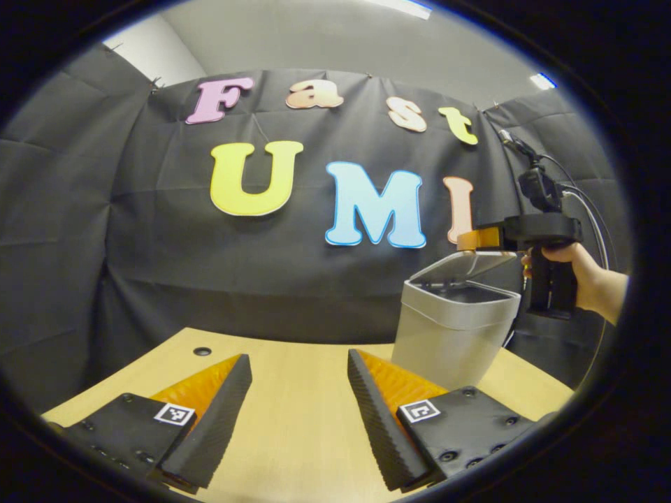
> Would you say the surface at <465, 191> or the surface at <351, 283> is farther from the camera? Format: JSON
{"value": "surface at <465, 191>"}
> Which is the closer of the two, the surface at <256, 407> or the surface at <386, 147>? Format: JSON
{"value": "surface at <256, 407>"}
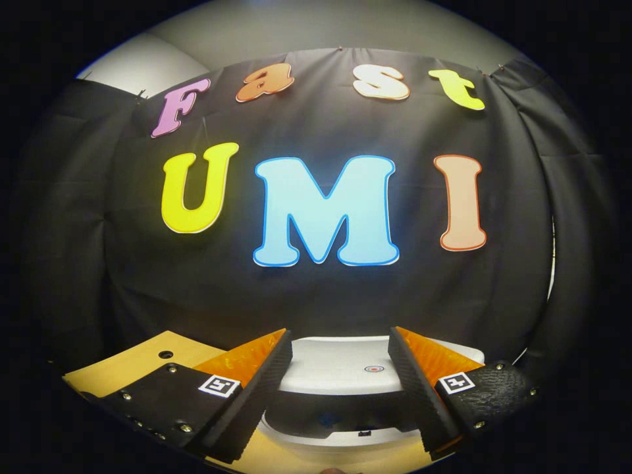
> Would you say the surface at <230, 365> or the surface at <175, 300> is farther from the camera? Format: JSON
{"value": "surface at <175, 300>"}
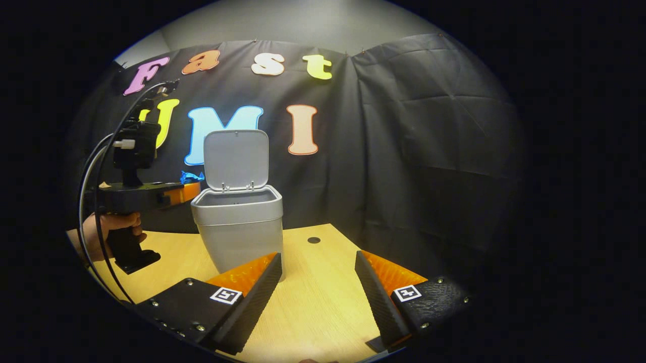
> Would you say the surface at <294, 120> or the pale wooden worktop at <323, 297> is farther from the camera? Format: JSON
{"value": "surface at <294, 120>"}
